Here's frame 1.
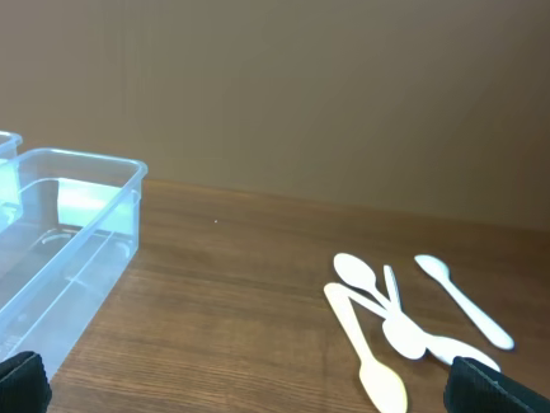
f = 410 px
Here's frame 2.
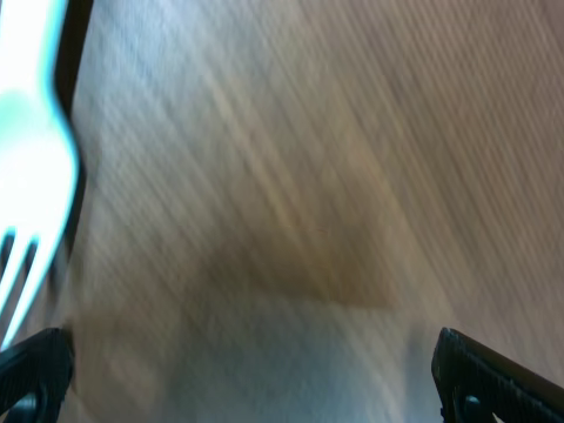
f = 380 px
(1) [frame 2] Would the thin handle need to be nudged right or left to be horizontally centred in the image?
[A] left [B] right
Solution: [B] right
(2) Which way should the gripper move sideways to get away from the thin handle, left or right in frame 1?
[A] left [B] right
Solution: [A] left
